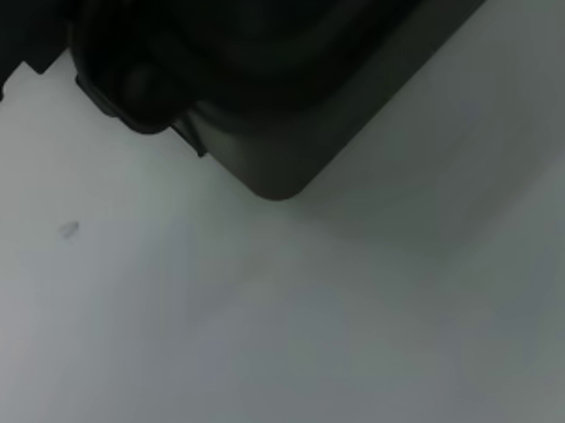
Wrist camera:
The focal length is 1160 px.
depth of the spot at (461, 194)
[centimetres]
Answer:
It's about 30.7cm away.
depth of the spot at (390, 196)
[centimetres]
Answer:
It's about 30.7cm away.
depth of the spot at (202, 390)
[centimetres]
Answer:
It's about 30.0cm away.
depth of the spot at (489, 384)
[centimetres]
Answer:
It's about 29.8cm away.
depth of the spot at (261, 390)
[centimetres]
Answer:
It's about 29.9cm away.
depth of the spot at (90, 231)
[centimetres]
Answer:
It's about 30.7cm away.
